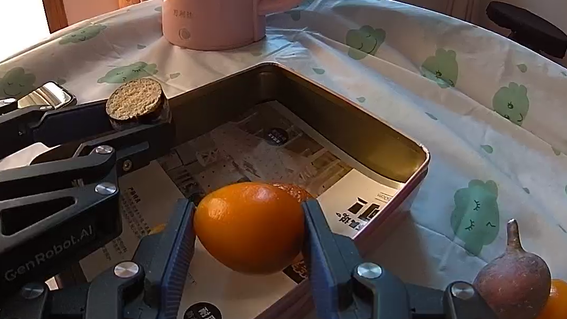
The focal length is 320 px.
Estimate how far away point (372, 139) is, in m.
0.204
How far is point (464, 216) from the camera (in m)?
0.177
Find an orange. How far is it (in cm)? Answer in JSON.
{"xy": [250, 227], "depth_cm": 9.7}
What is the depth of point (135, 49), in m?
0.397
